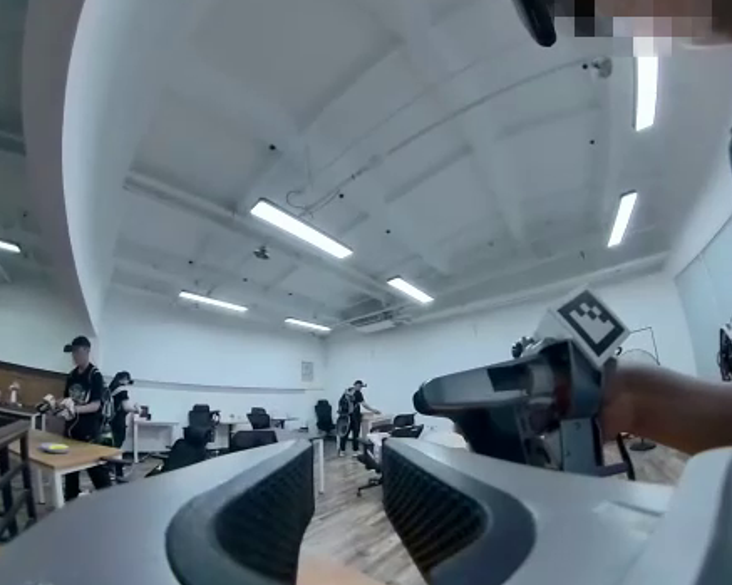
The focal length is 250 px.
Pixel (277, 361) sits 20 ft from the camera.
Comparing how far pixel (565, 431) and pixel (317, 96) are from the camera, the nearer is pixel (565, 431).
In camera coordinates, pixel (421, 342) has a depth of 18 ft.
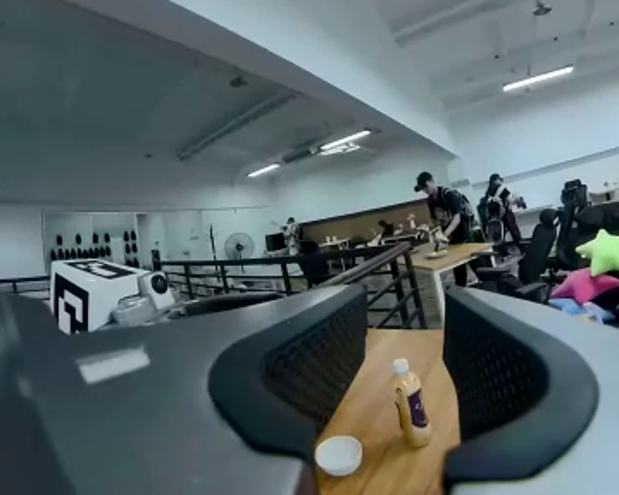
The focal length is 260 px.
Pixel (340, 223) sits 23 ft from the camera.
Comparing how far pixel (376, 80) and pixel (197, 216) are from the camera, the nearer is pixel (376, 80).
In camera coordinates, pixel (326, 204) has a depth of 21 ft.
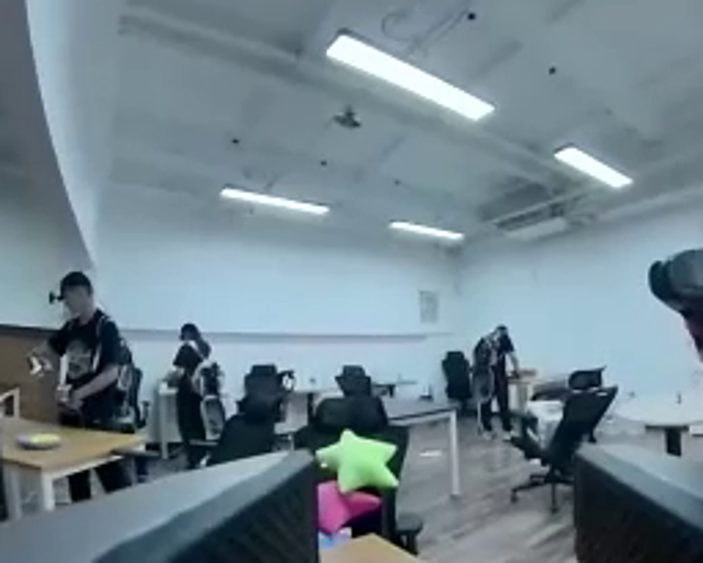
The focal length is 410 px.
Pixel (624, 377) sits 15 ft from the camera.
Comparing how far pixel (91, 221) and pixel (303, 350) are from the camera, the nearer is pixel (91, 221).
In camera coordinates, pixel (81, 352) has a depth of 8 ft.
